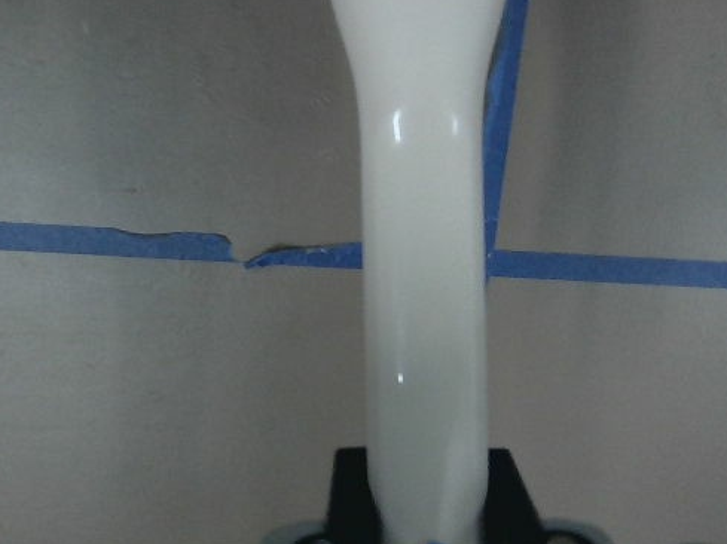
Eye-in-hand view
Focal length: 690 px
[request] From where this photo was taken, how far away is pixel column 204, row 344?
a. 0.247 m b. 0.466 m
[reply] a.
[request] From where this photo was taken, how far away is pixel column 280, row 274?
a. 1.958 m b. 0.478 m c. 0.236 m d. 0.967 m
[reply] c.
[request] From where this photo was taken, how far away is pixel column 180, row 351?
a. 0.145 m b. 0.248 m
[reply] b.
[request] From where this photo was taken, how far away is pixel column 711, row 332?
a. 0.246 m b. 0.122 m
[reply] a.
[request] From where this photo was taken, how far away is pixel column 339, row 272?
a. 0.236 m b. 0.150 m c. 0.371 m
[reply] a.
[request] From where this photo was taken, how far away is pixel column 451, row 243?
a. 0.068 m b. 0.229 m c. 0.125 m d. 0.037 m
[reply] c.
